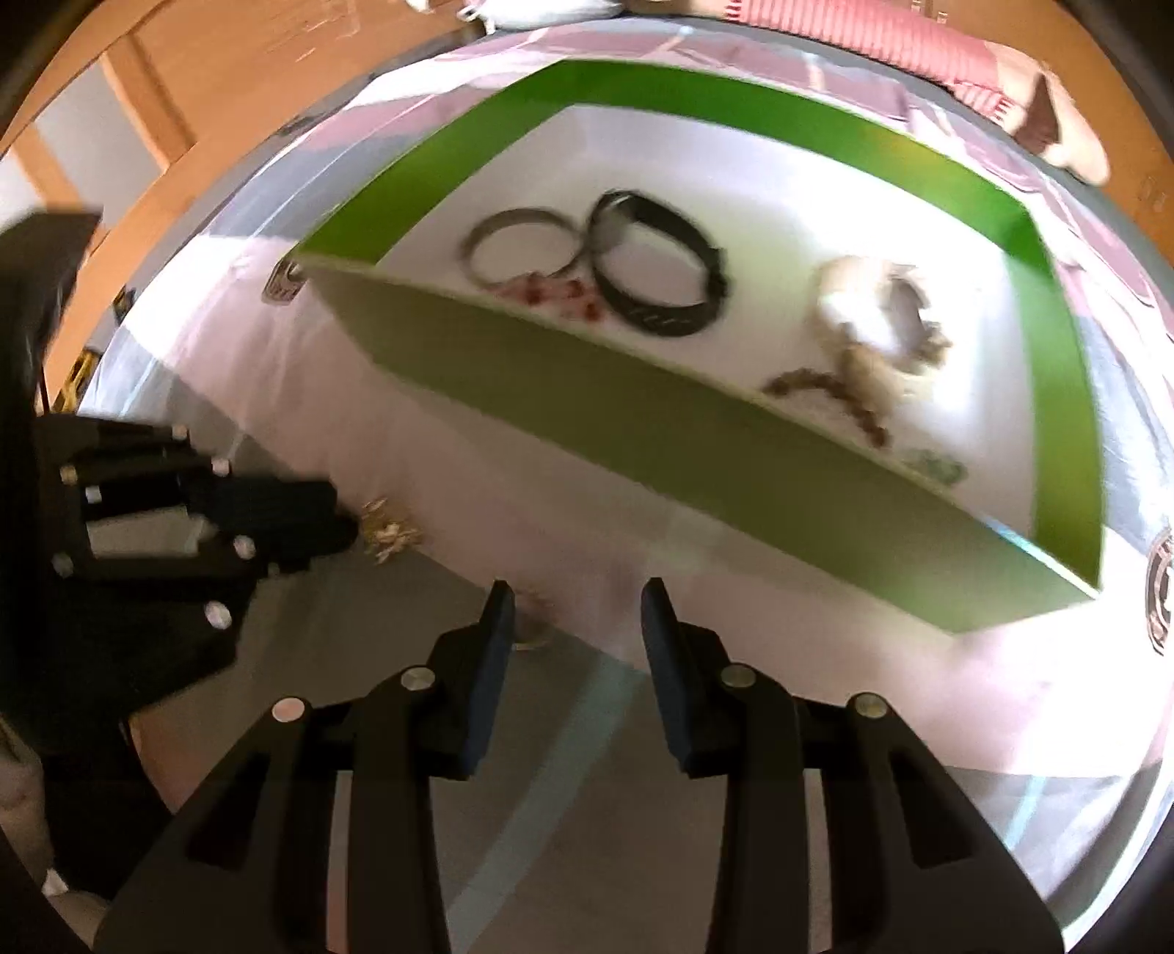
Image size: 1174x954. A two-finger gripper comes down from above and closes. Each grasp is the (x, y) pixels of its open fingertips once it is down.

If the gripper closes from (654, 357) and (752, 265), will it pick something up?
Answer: No

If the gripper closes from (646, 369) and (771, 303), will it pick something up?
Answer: No

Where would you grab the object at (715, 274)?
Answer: [[555, 290], [706, 230]]

